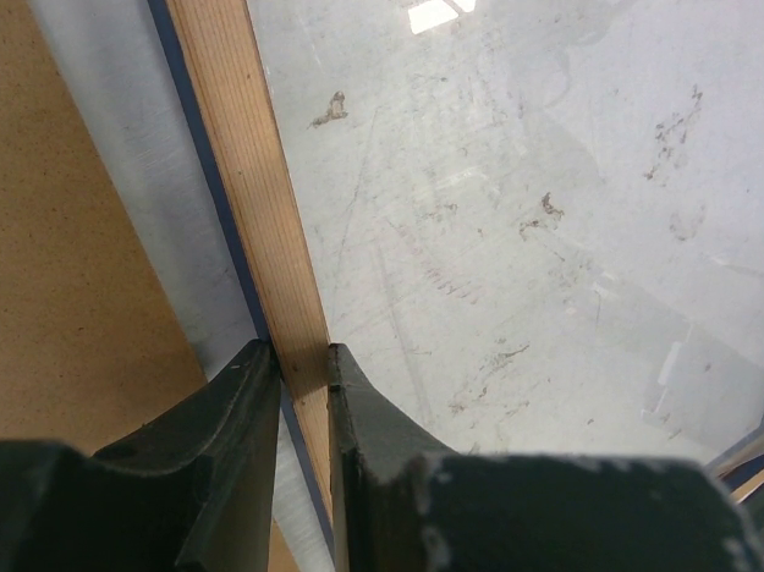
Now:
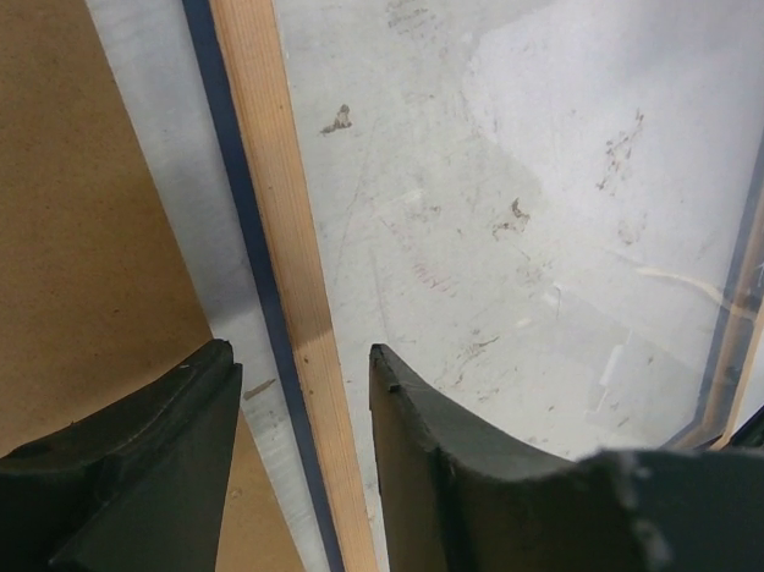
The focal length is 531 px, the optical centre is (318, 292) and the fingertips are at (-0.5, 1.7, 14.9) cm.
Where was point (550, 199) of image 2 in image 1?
[588, 192]
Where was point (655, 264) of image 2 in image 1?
[716, 261]
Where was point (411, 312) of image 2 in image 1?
[425, 321]
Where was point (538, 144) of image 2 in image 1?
[573, 130]
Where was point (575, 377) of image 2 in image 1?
[618, 388]
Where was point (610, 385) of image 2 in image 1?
[663, 392]
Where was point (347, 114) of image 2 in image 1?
[342, 102]
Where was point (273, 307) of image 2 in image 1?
[259, 318]
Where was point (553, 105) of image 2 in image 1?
[591, 85]
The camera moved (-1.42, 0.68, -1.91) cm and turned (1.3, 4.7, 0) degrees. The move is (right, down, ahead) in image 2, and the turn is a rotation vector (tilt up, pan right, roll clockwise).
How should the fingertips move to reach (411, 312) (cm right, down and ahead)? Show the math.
Match in image 1: (425, 321)
Lens distortion: small
With the camera's turn undone = (425, 321) rotated by (-1.3, -4.7, 0) degrees = (380, 333)
Shift in x = 380 − 411 = -31 px
Pixels from centre = 380 − 318 = 62 px
Depth = (focal length × move right − pixels from centre × move ahead) / shift = (531 × (-1.42) − 62 × (-1.91)) / (-31) = (-754.02 − (-118.42)) / (-31) = -635.6 / (-31) = 20.5 cm
Right of the camera = (x − centre x) × depth / focal length = (411 − 318) × 20.5 / 531 = 3.6 cm
Down from the camera = (y − centre y) × depth / focal length = (312 − 292) × 20.5 / 531 = 0.8 cm
Offset = (right, down, depth) − fingertips = (3.6, 0.8, 20.5) − (-0.5, 1.7, 14.9) = (4.1, -0.9, 5.6) cm
Between the fingers? no
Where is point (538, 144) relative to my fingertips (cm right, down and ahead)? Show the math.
Match in image 1: (573, 130)
Lens distortion: small
With the camera's turn undone = (573, 130) rotated by (-1.3, -4.7, 0) degrees = (520, 148)
Shift in x = 520 − 538 = -18 px
Pixels from centre = 520 − 318 = 202 px
Depth = (focal length × move right − pixels from centre × move ahead) / shift = (531 × (-1.42) − 202 × (-1.91)) / (-18) = (-754.02 − (-385.82)) / (-18) = -368.2 / (-18) = 20.5 cm
Right of the camera = (x − centre x) × depth / focal length = (538 − 318) × 20.5 / 531 = 8.5 cm
Down from the camera = (y − centre y) × depth / focal length = (144 − 292) × 20.5 / 531 = -5.7 cm
Offset = (right, down, depth) − fingertips = (8.5, -5.7, 20.5) − (-0.5, 1.7, 14.9) = (9.0, -7.4, 5.6) cm
Between the fingers? no
